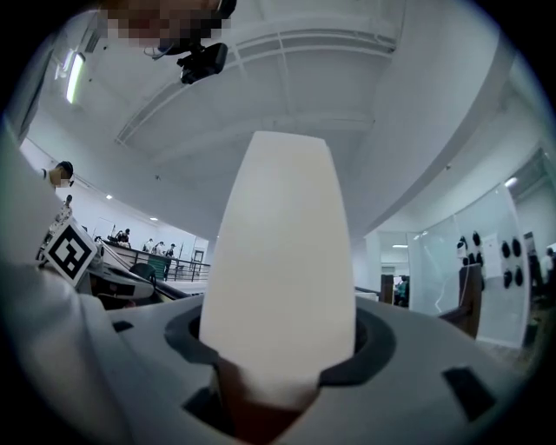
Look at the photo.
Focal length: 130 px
Measured from the camera, pixel (192, 180) is 3.64 meters away.
In the real scene, pixel (188, 180) and pixel (241, 157) are separated by 2.22 meters, point to point.
Of pixel (241, 157) and pixel (188, 180), the one farther from the camera is pixel (188, 180).
When pixel (186, 188) and pixel (214, 133) are compared by camera distance, the farther is pixel (186, 188).
Measured from the camera, pixel (217, 114) is 1.81 meters away.
